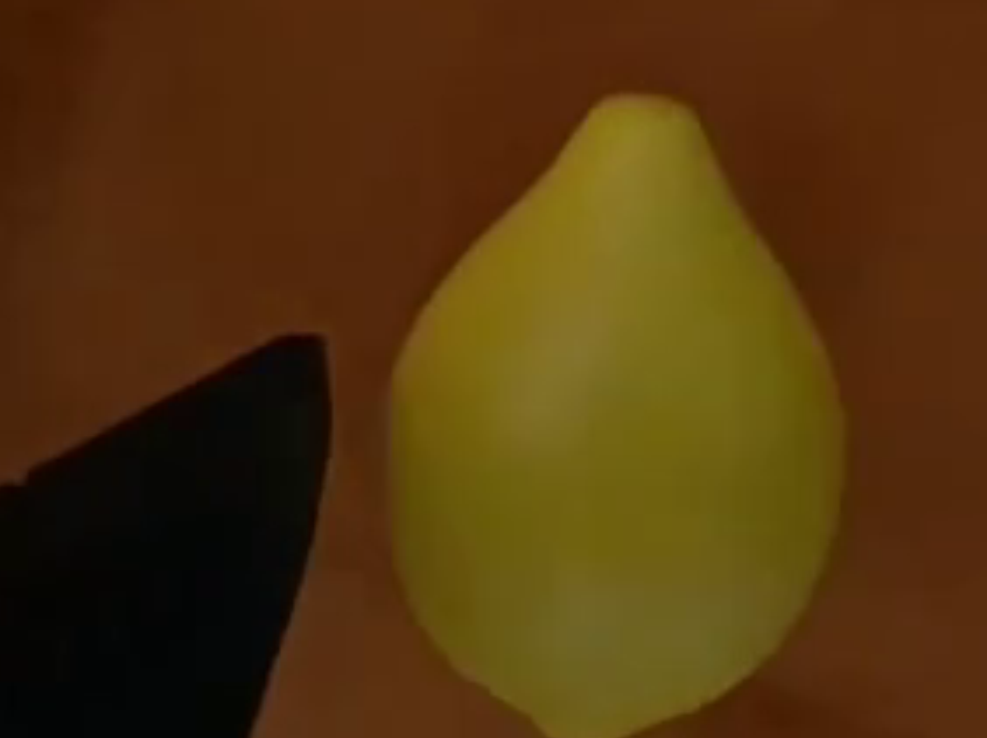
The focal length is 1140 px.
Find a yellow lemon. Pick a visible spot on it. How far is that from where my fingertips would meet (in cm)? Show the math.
Where the fingertips would meet: at (700, 402), depth ~ 11.0 cm
Yellow lemon: at (617, 421), depth ~ 10.5 cm
Ahead = object depth - fingertip depth = 10.5 - 11.0 = -0.5 cm
Right of the fingertips ~ -0.8 cm
Down from the fingertips ~ 0.1 cm
Straight-line distance = sqrt(ahead**2 + right**2 + down**2) = sqrt((-0.5)**2 + (-0.8)**2 + 0.1**2) = 0.9 cm
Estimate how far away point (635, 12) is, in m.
0.12
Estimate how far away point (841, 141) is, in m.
0.13
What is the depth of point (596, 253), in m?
0.11
